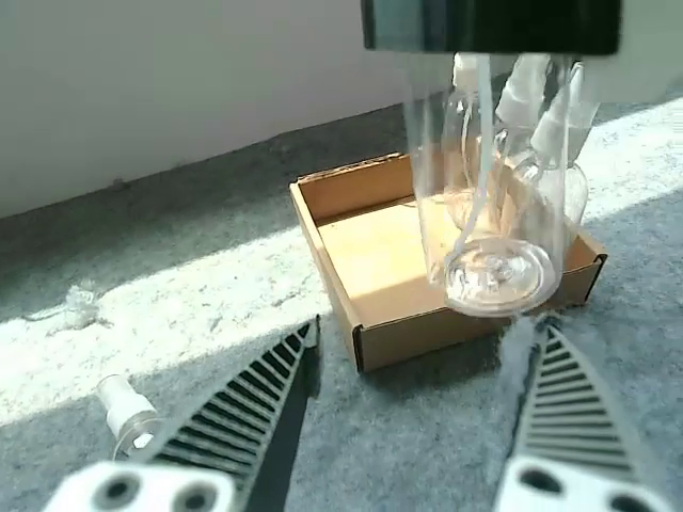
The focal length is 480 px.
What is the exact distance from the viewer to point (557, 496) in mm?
70

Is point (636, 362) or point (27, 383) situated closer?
point (636, 362)

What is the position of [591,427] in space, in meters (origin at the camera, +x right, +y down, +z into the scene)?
(0.043, 0.029, 0.082)

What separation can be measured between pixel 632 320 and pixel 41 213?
478mm

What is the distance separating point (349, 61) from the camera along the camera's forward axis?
0.48 meters

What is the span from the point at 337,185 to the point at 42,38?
0.839 ft

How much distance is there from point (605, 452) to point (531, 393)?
18 millimetres

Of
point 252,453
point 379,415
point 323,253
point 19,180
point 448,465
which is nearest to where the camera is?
point 252,453

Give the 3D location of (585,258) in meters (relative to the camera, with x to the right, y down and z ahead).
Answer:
(0.142, 0.002, 0.282)

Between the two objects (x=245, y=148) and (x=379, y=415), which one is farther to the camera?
(x=245, y=148)

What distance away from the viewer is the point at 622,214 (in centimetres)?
35.5

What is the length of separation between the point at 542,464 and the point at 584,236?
0.24m

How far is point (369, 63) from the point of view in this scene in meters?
0.49

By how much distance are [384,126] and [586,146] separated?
0.19 metres

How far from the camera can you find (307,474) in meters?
0.24

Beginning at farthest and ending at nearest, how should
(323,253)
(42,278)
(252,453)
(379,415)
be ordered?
(42,278)
(323,253)
(379,415)
(252,453)

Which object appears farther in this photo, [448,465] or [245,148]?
[245,148]

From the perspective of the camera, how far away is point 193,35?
16.23 inches

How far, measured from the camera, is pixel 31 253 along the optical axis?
400 mm

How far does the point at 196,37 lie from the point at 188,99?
0.181 feet

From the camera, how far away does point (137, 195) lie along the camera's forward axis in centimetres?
44.7

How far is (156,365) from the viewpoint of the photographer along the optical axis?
0.30m

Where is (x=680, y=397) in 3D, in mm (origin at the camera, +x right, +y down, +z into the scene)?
(175, 74, 249)
